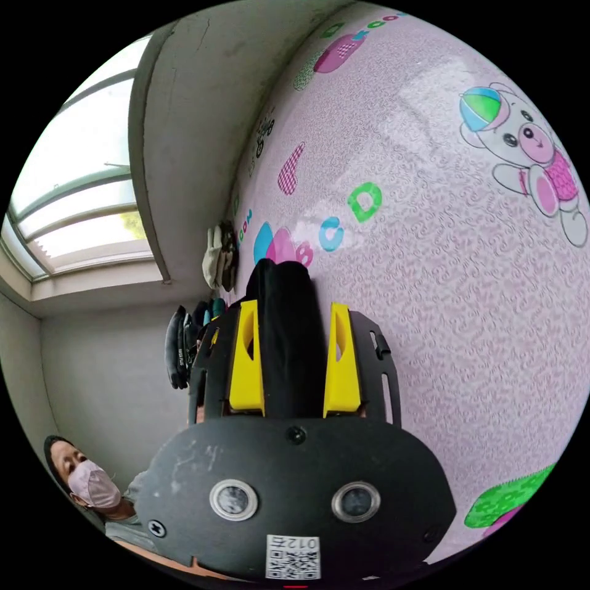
Estimate the camera's range to pixel (167,359).
0.645 meters
At what distance from the camera does pixel (295,259) appear?
0.283 meters
Is pixel (177,301) at less than 2.5 meters from the camera? (Y/N)
Y
